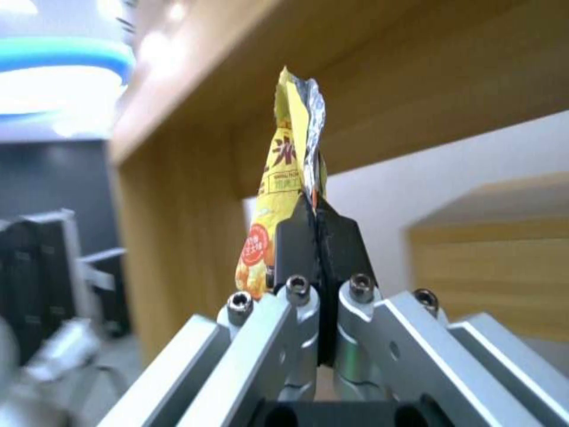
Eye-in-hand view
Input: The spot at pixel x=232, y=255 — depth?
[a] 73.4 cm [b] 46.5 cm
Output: a
